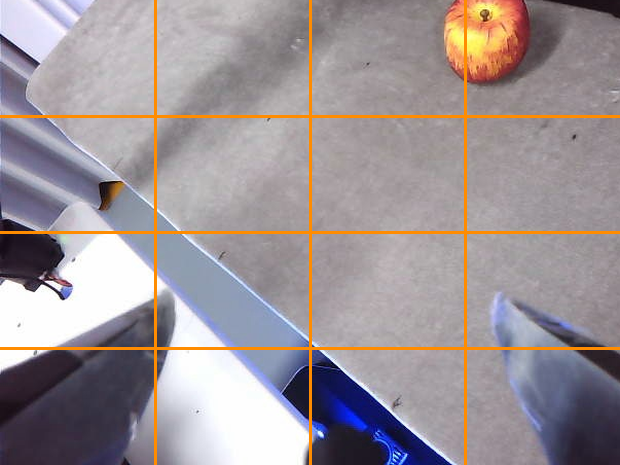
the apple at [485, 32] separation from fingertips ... 30.9 cm
